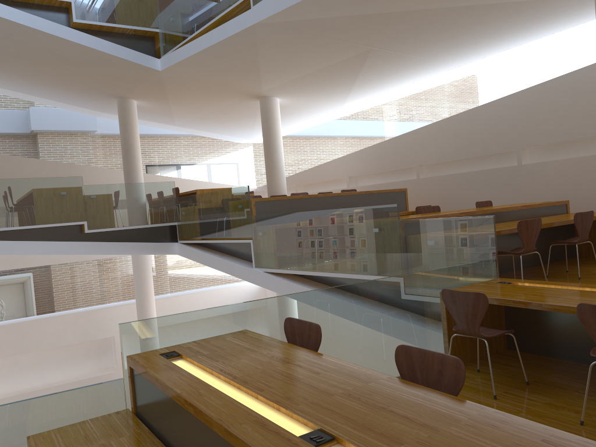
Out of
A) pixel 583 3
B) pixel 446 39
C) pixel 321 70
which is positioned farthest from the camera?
pixel 321 70

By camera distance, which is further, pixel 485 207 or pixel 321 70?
pixel 321 70

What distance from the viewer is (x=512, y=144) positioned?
328 inches

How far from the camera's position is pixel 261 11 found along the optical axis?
685 cm

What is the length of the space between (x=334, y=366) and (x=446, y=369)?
0.51 metres

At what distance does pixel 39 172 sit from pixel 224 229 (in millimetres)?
6682

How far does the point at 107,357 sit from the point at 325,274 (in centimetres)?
944

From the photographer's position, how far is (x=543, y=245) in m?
6.66

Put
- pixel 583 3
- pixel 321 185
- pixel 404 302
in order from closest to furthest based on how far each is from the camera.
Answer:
pixel 404 302, pixel 583 3, pixel 321 185

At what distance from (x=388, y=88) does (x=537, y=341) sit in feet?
23.5

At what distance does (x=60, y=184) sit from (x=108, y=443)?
6.99 meters

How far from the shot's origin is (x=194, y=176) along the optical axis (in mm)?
14818

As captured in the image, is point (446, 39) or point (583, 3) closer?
point (583, 3)

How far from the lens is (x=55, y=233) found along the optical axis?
874 centimetres

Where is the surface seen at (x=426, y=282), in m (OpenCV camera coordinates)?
(1.02, 0.47, 4.10)

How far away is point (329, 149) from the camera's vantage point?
12.6 metres

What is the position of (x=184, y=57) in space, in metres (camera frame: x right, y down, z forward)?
(-1.91, -2.80, 8.72)

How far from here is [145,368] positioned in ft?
8.59

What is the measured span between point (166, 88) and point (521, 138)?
22.6ft

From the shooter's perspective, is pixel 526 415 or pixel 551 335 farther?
pixel 551 335

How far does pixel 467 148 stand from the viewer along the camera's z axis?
357 inches

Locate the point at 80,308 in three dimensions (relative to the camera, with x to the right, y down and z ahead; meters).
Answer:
(-5.50, 2.16, 13.07)

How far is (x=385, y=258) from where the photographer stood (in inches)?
218
